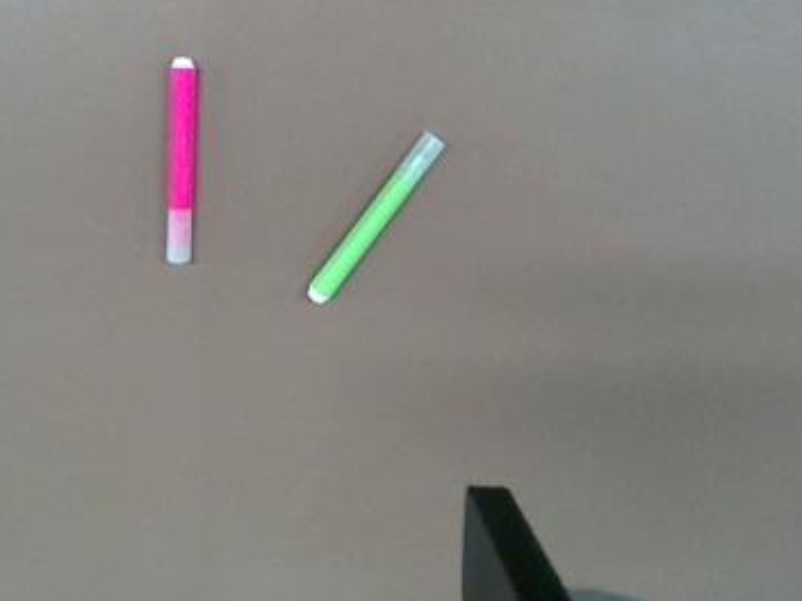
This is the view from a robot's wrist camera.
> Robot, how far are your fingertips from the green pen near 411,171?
roughly 426 millimetres
